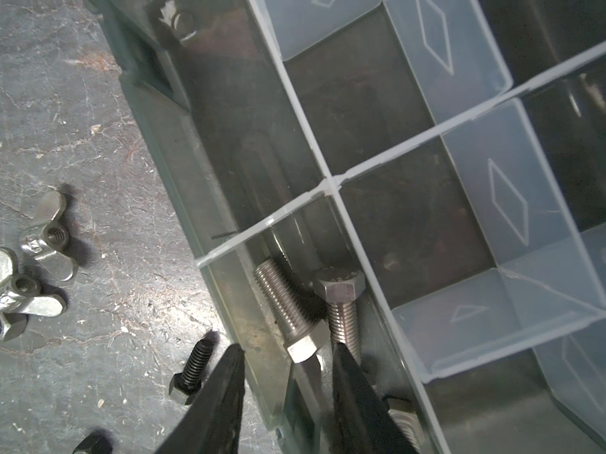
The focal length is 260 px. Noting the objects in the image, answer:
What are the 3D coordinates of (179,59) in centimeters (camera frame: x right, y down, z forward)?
(-7.5, -9.5, 14.7)

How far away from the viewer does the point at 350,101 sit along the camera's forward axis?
14.1 cm

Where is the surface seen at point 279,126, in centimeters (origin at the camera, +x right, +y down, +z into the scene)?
(-1.4, -5.5, 14.6)

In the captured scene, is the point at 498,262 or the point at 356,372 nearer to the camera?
the point at 356,372

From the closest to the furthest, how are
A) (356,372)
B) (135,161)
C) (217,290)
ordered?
(356,372), (217,290), (135,161)

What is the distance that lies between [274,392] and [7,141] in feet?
0.77

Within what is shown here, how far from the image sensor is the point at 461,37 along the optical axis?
0.09 meters

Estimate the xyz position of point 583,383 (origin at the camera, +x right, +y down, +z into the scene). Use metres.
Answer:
(0.117, 0.062, 0.117)

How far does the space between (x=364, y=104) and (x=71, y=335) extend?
23.9cm

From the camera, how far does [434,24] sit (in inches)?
4.10

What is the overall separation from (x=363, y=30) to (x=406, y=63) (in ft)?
0.10

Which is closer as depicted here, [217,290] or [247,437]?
[217,290]

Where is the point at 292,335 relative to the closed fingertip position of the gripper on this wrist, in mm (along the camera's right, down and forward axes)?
(1, 6, 38)

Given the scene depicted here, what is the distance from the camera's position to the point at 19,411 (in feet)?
0.59

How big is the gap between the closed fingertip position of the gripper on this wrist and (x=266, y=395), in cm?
2.9

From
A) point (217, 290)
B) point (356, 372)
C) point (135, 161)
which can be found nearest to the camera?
point (356, 372)

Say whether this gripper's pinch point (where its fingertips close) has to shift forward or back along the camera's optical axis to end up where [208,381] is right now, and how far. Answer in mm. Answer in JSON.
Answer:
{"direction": "back", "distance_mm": 21}

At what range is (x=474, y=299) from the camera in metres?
0.12

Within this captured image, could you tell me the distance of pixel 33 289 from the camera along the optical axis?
0.536 ft

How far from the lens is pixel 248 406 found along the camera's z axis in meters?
0.16

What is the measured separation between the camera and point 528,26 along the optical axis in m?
0.13

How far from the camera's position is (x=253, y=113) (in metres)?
0.15

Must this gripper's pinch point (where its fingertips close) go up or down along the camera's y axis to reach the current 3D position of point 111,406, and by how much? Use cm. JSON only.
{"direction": "down", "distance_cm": 6.9}

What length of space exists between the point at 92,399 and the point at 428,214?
0.25 metres

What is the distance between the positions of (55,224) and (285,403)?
0.17 m

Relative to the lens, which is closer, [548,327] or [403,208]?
[548,327]

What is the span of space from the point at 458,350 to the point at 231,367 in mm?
80
